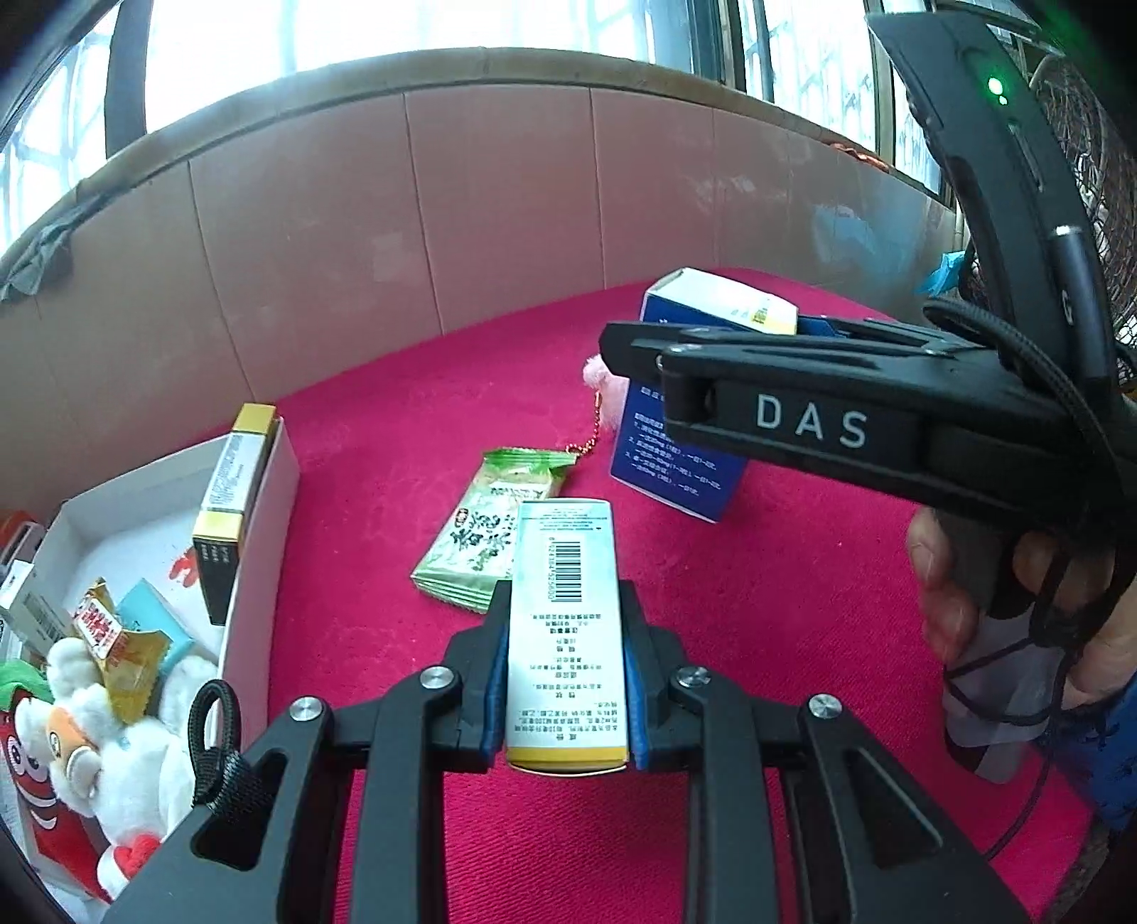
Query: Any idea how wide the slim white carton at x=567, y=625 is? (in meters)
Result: 0.025 meters or so.
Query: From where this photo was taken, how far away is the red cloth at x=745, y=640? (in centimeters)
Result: The camera is 14.2 centimeters from the red cloth at x=745, y=640.
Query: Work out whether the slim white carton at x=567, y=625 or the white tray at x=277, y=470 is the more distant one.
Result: The white tray is further away.
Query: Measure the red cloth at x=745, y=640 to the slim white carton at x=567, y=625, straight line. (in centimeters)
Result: ~8.5 centimeters
